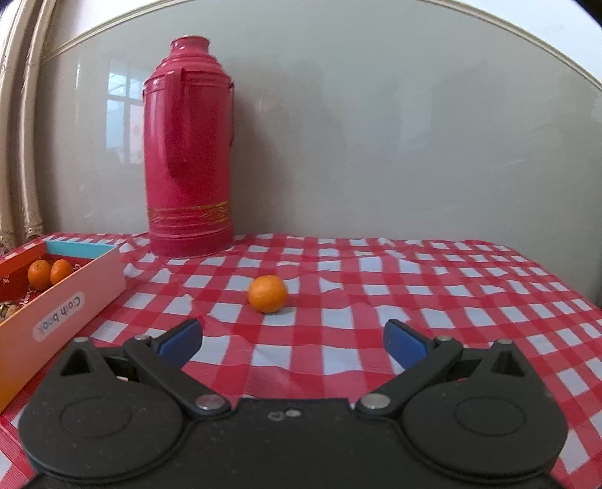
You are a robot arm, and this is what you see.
From where the picture was taken, the small orange mandarin @ (268, 292) is about 26.1 centimetres away.
The real-world width of the small orange mandarin @ (268, 292) is close to 3.8 centimetres.
The distance separating the small orange mandarin @ (268, 292) and the red thermos flask @ (189, 92) is roughly 29.3 centimetres.
